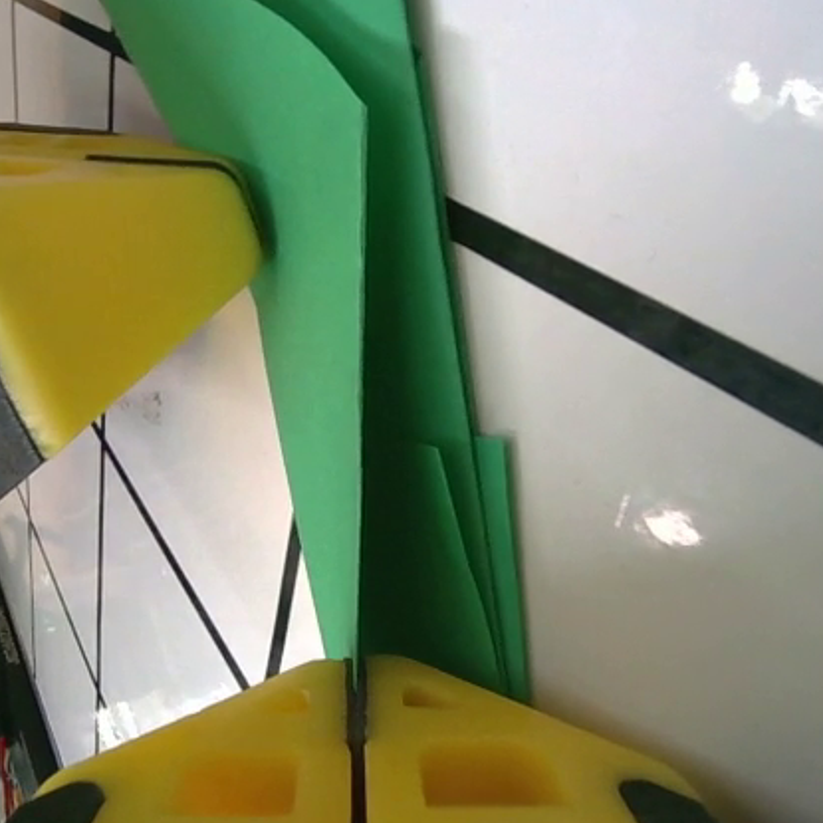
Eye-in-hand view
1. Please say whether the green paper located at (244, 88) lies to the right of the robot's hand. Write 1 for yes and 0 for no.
0
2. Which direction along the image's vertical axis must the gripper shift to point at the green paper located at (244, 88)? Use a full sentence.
Aiming the end effector at the green paper located at (244, 88) requires, in the camera image, a move up.
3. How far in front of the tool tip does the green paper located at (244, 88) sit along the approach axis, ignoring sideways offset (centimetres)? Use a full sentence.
The along-axis distance from the fingertips to the green paper located at (244, 88) works out to 4.0 cm.
